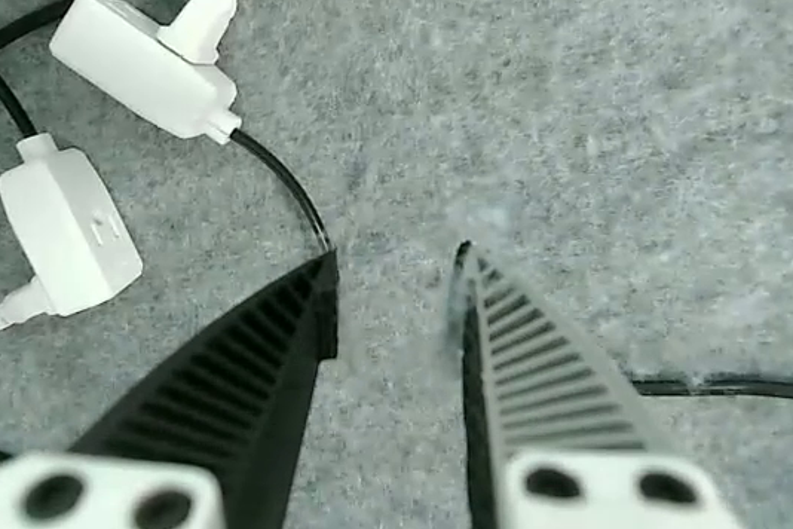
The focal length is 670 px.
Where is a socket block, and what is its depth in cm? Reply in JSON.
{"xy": [141, 69], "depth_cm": 18.8}
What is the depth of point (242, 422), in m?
0.089
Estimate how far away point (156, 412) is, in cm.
8.8
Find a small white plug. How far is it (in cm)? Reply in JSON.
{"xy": [211, 0], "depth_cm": 19.1}
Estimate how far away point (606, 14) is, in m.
0.194
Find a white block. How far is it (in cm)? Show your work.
Position in the image: (69, 231)
Opposite edges: (31, 138), (102, 302)
Size in the image = √((102 − 31)² + (302 − 138)²) = 179 px
Real size ≈ 5.4 cm
Distance from the camera = focal length × real size ÷ size in the image = 670 × 5.4 ÷ 179 = 20.2 cm
